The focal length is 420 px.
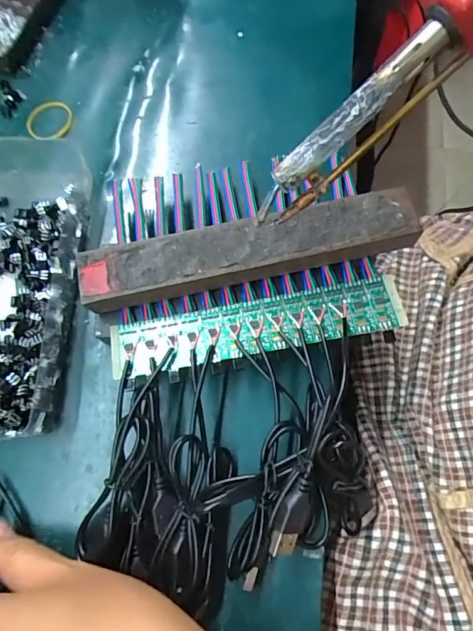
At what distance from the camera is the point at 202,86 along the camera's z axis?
0.312m

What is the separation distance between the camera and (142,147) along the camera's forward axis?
0.300 metres

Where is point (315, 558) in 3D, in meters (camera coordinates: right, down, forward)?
(0.041, 0.126, 0.220)

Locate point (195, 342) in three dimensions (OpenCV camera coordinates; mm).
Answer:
(-23, 15, 238)

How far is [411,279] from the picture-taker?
0.338 meters

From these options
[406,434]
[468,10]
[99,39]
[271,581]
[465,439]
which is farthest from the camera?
[99,39]

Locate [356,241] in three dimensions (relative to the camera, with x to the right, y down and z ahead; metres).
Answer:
(0.066, -0.041, 0.233)

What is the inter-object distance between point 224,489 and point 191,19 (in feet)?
1.101

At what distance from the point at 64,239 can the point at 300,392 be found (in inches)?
6.97

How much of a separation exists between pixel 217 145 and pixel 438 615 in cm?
32.3

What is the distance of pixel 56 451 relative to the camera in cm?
24.3

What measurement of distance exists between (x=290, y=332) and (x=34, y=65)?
0.287 metres

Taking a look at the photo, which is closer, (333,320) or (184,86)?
(333,320)

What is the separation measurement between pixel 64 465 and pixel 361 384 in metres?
0.209

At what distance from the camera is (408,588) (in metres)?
0.247

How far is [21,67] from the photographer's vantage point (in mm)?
324

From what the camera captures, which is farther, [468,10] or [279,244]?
[279,244]

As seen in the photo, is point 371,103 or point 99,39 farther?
point 99,39

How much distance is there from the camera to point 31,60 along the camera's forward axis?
0.326 metres

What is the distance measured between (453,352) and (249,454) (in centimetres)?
16.0

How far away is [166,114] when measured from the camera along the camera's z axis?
0.302 metres

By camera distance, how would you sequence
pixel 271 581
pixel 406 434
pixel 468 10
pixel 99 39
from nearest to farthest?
pixel 468 10
pixel 271 581
pixel 406 434
pixel 99 39

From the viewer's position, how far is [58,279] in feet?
0.873
